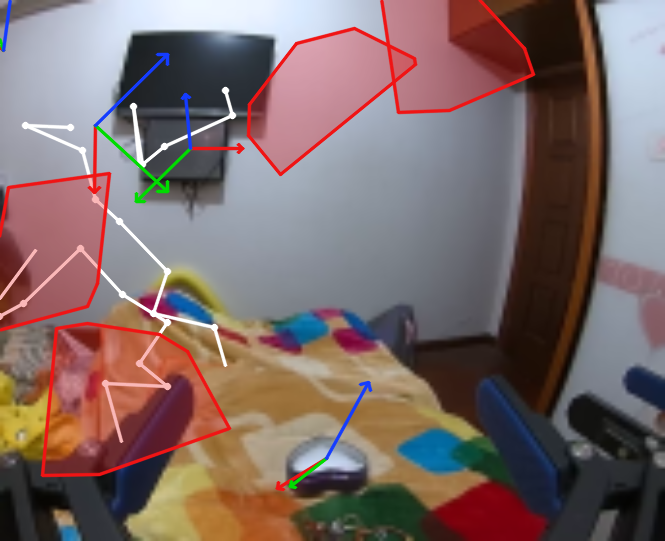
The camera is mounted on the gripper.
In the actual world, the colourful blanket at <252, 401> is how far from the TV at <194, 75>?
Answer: About 1.41 m, straight-line.
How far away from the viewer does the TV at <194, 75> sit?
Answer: Depth: 1.25 m.
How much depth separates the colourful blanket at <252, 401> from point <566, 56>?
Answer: Roughly 0.86 m farther from the camera.
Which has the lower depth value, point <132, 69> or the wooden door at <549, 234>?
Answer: Point <132, 69> is closer to the camera.
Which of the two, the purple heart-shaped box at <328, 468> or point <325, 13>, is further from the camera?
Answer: Point <325, 13> sits farther back.
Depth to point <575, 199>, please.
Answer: 1.59 m, roughly.
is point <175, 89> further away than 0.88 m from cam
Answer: Yes.
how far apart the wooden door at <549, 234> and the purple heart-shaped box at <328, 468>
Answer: I get 2.03 m.
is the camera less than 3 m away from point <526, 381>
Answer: Yes.
